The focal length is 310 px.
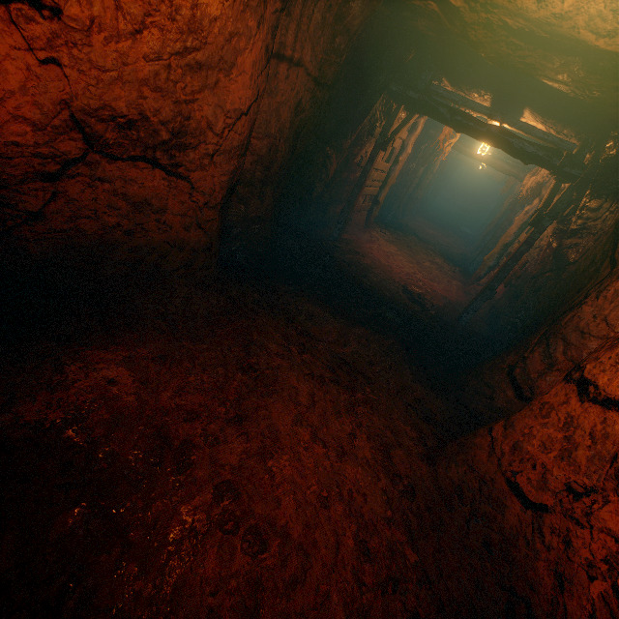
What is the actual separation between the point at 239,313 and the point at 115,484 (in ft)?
8.63

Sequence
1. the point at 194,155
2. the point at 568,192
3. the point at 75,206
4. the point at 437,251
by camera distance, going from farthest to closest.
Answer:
the point at 437,251, the point at 568,192, the point at 194,155, the point at 75,206

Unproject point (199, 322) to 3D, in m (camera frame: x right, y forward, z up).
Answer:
(-1.52, 4.27, -0.18)

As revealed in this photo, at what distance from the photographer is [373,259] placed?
902cm

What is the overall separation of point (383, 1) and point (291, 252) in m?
4.55

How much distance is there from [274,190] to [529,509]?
549 centimetres

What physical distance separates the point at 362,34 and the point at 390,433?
6.34 metres

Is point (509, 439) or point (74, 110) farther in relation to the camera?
point (509, 439)

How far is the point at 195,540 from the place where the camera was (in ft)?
7.50

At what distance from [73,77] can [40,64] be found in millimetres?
252

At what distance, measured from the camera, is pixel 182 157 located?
3707 mm

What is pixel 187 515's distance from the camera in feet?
7.89

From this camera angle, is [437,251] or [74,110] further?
[437,251]

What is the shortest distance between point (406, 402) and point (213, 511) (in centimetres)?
313

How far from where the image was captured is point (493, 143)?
651 centimetres

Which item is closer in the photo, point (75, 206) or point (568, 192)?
point (75, 206)

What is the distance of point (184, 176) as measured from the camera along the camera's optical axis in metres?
3.88

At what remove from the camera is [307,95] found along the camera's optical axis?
4.96 m

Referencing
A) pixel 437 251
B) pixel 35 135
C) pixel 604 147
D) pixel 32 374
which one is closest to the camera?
pixel 35 135

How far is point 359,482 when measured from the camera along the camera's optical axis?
3.27 meters

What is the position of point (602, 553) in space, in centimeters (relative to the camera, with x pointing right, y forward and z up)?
(209, 221, -175)

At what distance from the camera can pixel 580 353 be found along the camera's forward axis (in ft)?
11.8

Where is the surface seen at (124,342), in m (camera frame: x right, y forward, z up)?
(-2.02, 3.38, -0.36)
